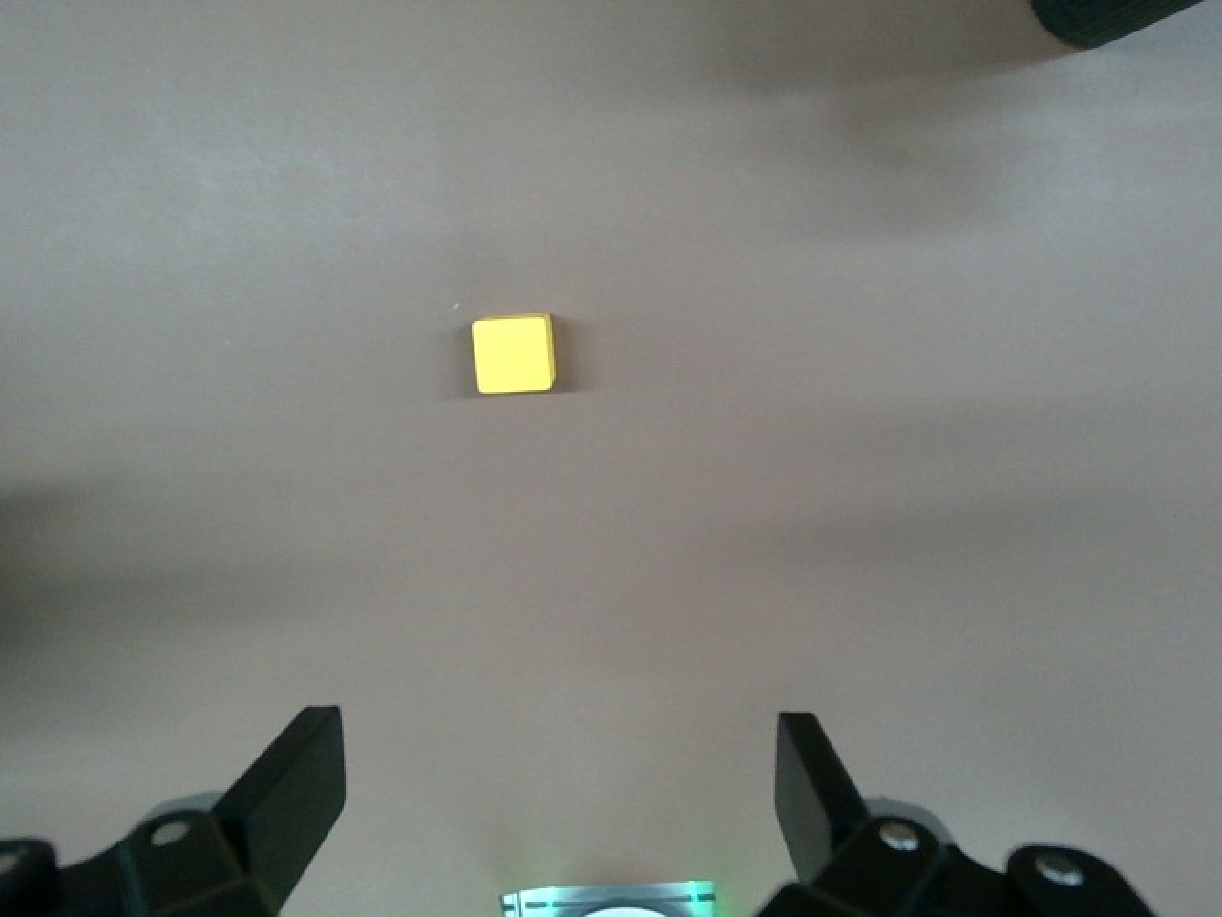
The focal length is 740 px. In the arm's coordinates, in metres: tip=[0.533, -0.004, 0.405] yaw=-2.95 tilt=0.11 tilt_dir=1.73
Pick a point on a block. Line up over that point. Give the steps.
Block: pixel (514, 354)
Spot straight below the gripper: (597, 419)
Gap right in the picture ≈ -0.055 m
Gap up in the picture ≈ 0.053 m
Picture right, in the arm's axes = (cos(yaw), sin(yaw)) = (cos(-2.95), sin(-2.95)) = (-0.982, -0.190)
Picture up, in the arm's axes = (-sin(yaw), cos(yaw)) = (0.190, -0.982)
Move = gap right · picture right + gap up · picture up = -0.055 · (-0.982, -0.190) + 0.053 · (0.190, -0.982) = (0.064, -0.042) m
Target = tip + move = (0.533, -0.004) + (0.064, -0.042) = (0.597, -0.046) m
Distance to move = √(0.064² + (-0.042)²) = 0.077 m
Already lined up (within 0.02 m)? 0.077 ≥ 0.02, so no
